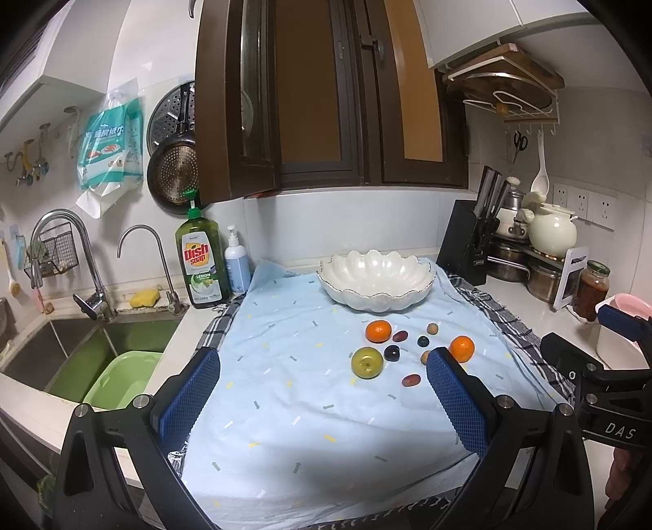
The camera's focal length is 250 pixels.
<question>Taking depth into account, what's the distance between the spot at pixel (470, 138) and the spot at pixel (510, 165)?</question>
<answer>The spot at pixel (510, 165) lies at a distance from the spot at pixel (470, 138) of about 182mm.</answer>
<question>Taking depth into account, what's the distance between the spot at pixel (210, 236) and the spot at pixel (479, 136)?</question>
<answer>The spot at pixel (479, 136) lies at a distance from the spot at pixel (210, 236) of about 900mm.</answer>
<question>Taking depth into account, what's the distance between the spot at pixel (464, 120) and the spot at pixel (203, 145)?</question>
<answer>The spot at pixel (203, 145) lies at a distance from the spot at pixel (464, 120) of about 866mm.</answer>
<question>How far from the camera would you say the spot at pixel (470, 138) is?</question>
<answer>The depth of the spot at pixel (470, 138) is 688mm.</answer>
<question>does the spot at pixel (210, 236) sit further than 300mm away from the lens
True or false?</question>
<answer>true</answer>
<question>What's the range from the camera to the spot at pixel (464, 120)?</question>
<answer>The spot at pixel (464, 120) appears at a camera distance of 673mm.</answer>
<question>Does the camera see the spot at pixel (203, 145) at a greater distance than the spot at pixel (510, 165)? True or false?</question>
<answer>false</answer>
